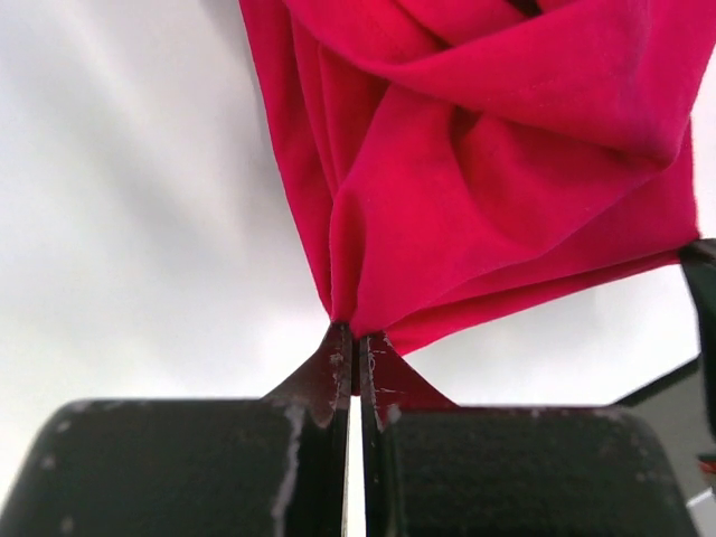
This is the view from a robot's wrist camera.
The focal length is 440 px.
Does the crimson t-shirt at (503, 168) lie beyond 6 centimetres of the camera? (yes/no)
yes

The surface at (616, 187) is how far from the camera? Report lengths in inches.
I'd estimate 5.3 inches.

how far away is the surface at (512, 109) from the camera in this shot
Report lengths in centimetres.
That's 11.7 centimetres.

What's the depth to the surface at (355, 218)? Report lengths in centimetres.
Its depth is about 12.6 centimetres.

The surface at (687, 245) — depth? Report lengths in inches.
Somewhere near 7.2 inches.

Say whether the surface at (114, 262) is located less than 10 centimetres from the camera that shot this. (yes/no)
no

